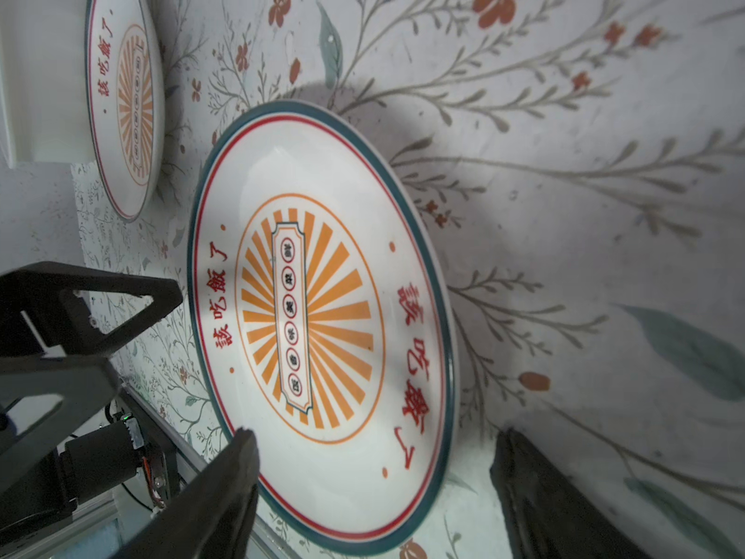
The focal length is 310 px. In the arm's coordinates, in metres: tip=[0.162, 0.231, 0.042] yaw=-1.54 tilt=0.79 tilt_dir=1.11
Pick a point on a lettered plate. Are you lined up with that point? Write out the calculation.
Lettered plate: pixel (324, 319)
Where the gripper would land if lowered vertically: (413, 422)
Error right in the image ≈ -0.049 m
Error up in the image ≈ 0.025 m
Image right, in the arm's axes = (cos(yaw), sin(yaw)) = (cos(-1.54), sin(-1.54)) = (0.031, -1.000)
Image up, in the arm's axes = (-sin(yaw), cos(yaw)) = (1.000, 0.031)
Move = error right · image right + error up · image up = -0.049 · (0.031, -1.000) + 0.025 · (1.000, 0.031) = (0.023, 0.050) m
Target = tip + move = (0.162, 0.231) + (0.023, 0.050) = (0.185, 0.281) m
Length of the move = √(0.023² + 0.050²) = 0.055 m
Lined up (within 0.02 m)? 0.055 ≥ 0.02, so no
